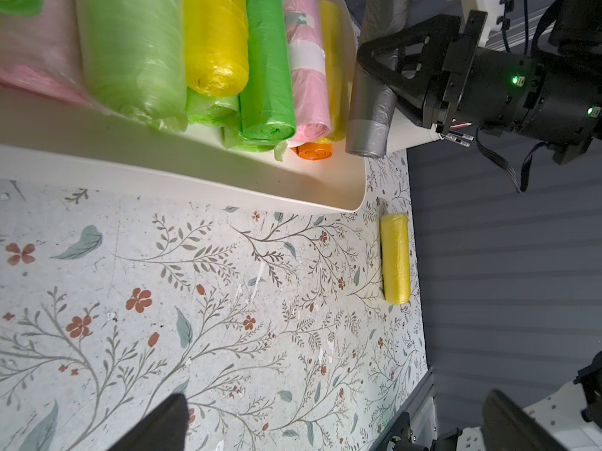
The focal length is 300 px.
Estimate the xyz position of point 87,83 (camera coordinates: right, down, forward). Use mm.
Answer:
(-107, -67, 168)

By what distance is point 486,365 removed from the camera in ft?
2.130

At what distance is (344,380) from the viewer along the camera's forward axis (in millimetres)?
411

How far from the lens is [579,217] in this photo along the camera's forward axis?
0.553 m

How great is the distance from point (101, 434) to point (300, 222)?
252 mm

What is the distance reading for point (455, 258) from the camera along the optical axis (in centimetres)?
70.3

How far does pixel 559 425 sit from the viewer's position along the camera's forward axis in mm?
286

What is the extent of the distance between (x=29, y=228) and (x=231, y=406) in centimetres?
19.4

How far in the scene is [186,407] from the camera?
9.9 cm

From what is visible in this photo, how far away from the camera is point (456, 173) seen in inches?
27.94

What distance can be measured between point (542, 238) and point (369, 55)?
0.593m

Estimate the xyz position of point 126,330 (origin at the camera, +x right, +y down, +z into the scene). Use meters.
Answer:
(-0.117, 0.068, 0.215)

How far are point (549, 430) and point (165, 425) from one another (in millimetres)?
407

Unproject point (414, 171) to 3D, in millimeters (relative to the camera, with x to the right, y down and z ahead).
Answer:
(309, -134, 779)

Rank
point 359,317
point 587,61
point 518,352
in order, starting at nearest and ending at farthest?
1. point 587,61
2. point 359,317
3. point 518,352

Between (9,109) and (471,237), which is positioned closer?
(9,109)

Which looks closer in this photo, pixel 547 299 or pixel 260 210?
pixel 260 210

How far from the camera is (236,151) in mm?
307

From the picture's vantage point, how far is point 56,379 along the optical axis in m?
0.185

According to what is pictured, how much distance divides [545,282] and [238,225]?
0.661 meters

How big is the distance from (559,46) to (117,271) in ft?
1.169

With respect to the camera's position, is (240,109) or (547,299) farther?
(547,299)

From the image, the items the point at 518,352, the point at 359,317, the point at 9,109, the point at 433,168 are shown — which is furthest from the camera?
the point at 433,168
